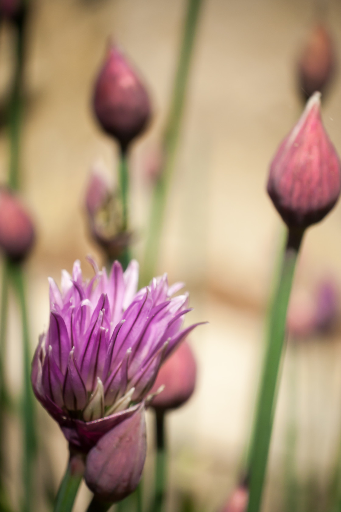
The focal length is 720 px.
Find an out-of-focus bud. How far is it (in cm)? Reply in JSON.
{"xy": [121, 99], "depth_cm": 10.9}
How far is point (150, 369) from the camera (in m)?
0.080
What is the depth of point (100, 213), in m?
0.117
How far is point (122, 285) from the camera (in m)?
0.086
